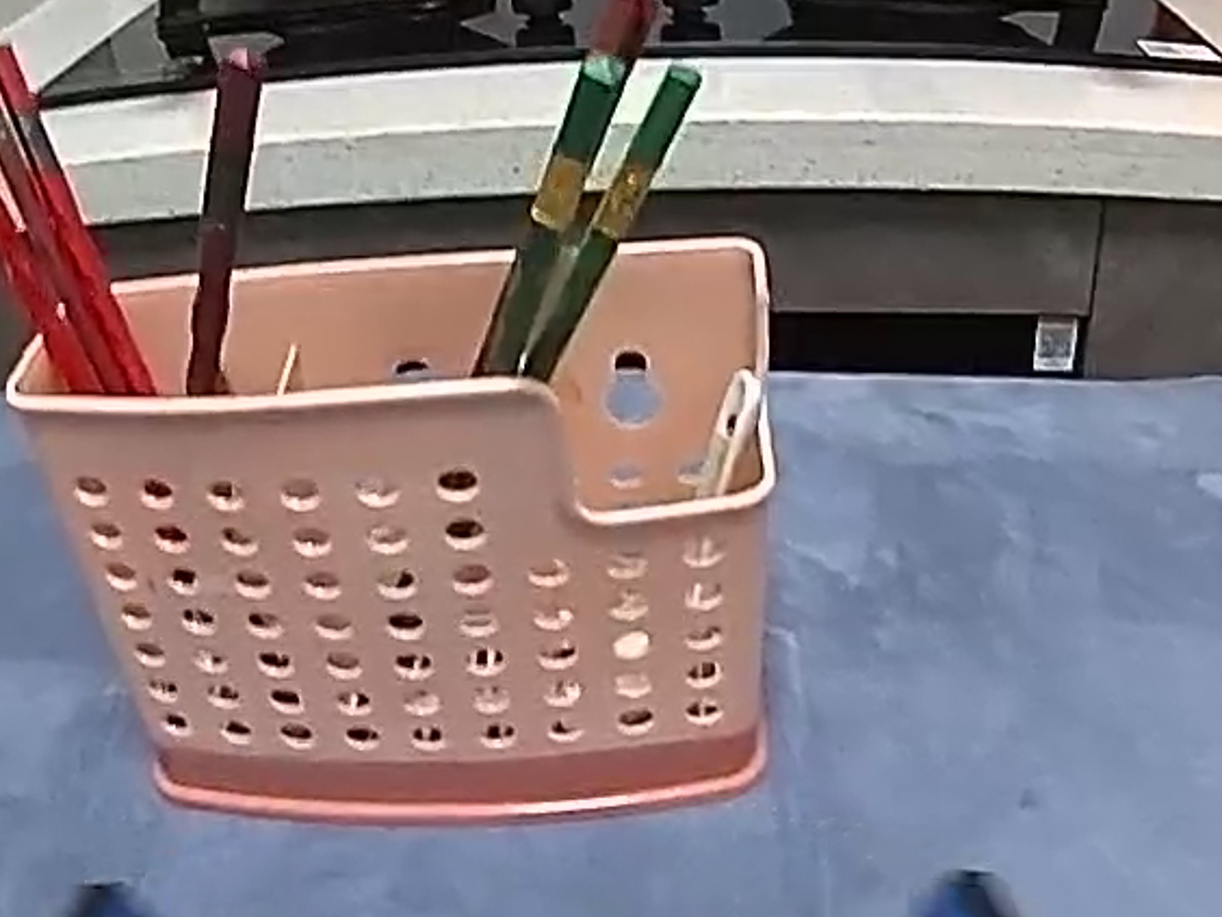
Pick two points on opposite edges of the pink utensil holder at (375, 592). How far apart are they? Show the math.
Actual size ≈ 17.9 cm
Edge pixels: (78, 561), (766, 520)
Size in the image = √((766 − 78)² + (561 − 520)²) = 689 px
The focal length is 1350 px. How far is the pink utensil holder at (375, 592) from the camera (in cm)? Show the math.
Depth = focal length × actual size / size in the image = 1350 × 17.9 / 689 = 35.1 cm
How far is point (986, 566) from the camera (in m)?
0.450
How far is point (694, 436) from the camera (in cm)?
37.1
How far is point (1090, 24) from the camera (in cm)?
74.6
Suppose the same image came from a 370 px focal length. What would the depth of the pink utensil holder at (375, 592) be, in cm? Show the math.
Depth = focal length × actual size / size in the image = 370 × 17.9 / 689 = 9.6 cm
